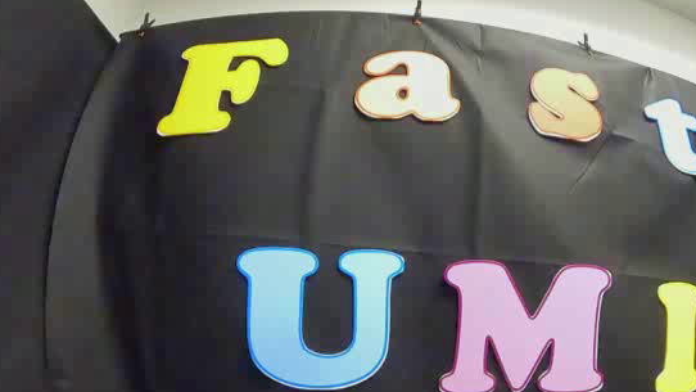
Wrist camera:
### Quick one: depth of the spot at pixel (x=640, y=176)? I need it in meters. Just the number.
0.85

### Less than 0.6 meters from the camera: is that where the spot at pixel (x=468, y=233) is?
No.

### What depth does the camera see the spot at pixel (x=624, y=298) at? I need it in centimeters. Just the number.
75

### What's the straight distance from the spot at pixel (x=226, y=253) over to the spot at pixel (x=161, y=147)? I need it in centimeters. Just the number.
38

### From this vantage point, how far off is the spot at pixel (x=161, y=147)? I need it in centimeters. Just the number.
98

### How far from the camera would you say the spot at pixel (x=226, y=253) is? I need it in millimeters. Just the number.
861

